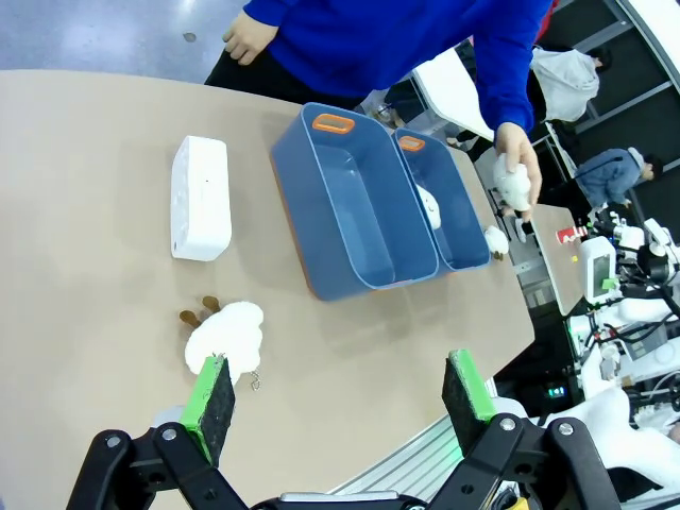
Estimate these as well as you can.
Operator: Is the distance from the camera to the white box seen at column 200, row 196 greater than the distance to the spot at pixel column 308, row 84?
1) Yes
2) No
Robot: 2) No
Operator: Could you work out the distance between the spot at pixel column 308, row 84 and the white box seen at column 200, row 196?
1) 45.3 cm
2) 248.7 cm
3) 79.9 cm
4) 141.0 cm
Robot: 1) 45.3 cm
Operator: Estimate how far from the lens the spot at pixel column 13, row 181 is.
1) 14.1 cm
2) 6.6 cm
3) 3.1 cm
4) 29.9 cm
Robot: 4) 29.9 cm
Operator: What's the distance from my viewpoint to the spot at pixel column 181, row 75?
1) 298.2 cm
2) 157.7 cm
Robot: 2) 157.7 cm
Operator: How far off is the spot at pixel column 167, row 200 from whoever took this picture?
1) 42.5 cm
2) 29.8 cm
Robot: 1) 42.5 cm
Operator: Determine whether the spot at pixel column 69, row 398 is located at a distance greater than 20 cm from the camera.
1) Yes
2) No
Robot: 1) Yes
